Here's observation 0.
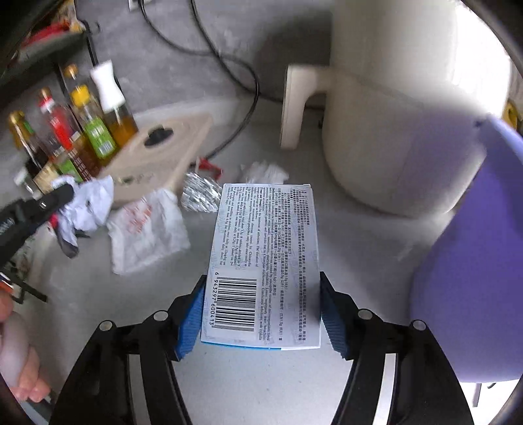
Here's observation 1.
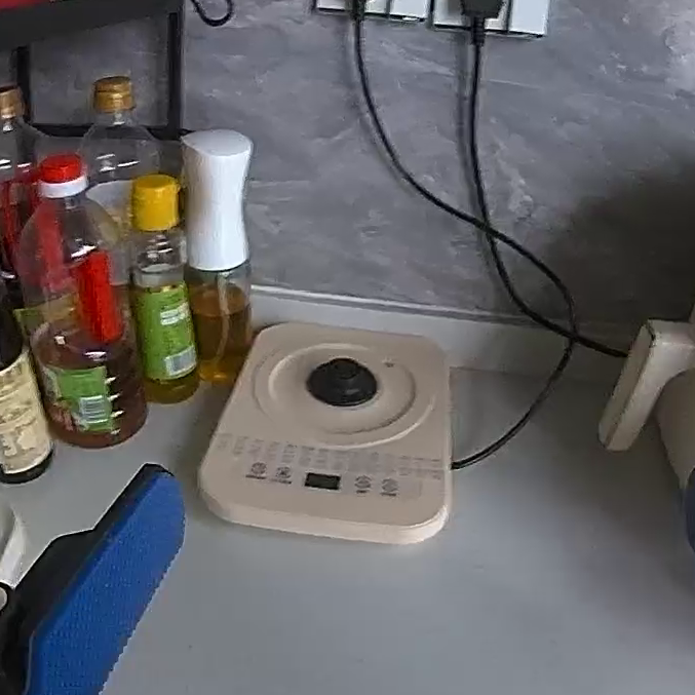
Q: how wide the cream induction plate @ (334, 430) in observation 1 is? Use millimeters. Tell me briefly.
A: Probably around 171 millimetres.
